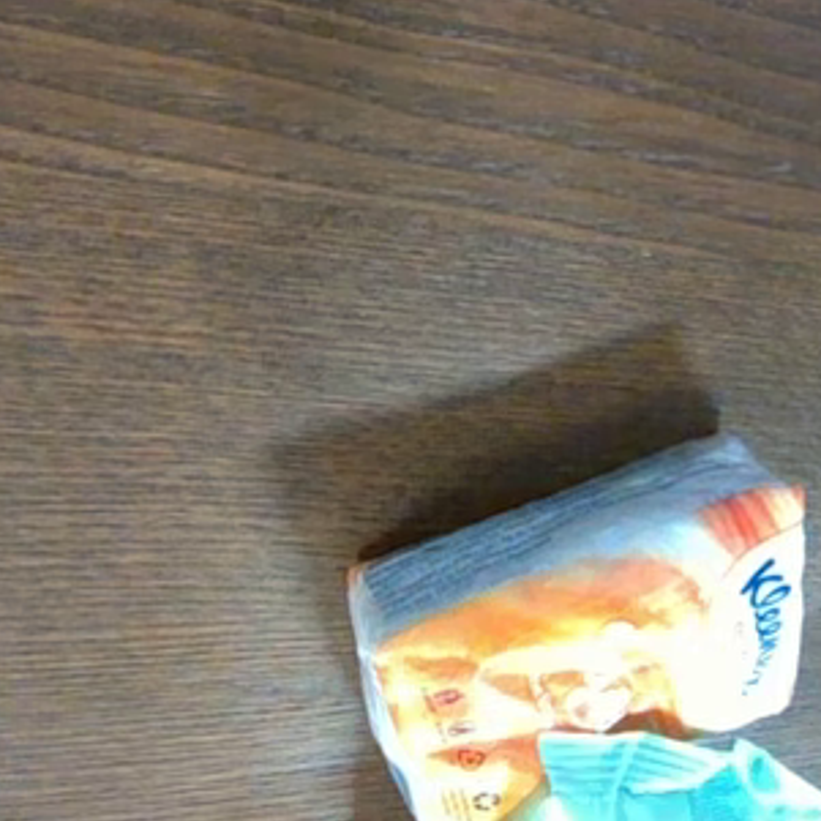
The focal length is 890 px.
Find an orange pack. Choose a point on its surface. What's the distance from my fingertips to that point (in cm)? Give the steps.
Where the fingertips would meet: pixel (411, 673), depth ≈ 9.5 cm
Orange pack: pixel (598, 615), depth ≈ 13.7 cm
Forward = object depth − fingertip depth = 13.7 − 9.5 = 4.2 cm
Right of the fingertips ≈ 2.8 cm
Down from the fingertips ≈ 0.6 cm
Total distance = √(forward² + right² + down²) = √(4.2² + 2.8² + 0.6²) = 5.1 cm
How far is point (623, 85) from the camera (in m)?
0.139
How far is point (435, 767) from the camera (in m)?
0.142
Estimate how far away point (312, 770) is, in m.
0.167
